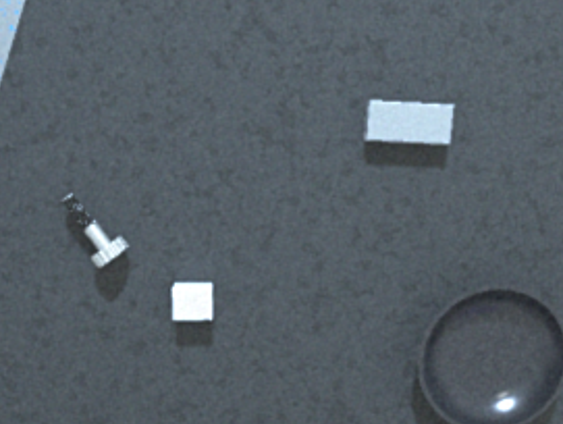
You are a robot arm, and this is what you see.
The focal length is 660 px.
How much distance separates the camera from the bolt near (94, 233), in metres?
~0.424 metres.
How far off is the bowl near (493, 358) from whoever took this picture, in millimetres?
~463 millimetres.
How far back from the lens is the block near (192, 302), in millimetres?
~431 millimetres.
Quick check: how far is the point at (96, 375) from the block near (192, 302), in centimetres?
~9.0 centimetres.
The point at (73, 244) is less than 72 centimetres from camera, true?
Yes.
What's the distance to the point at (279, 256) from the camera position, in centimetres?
~45.0 centimetres.
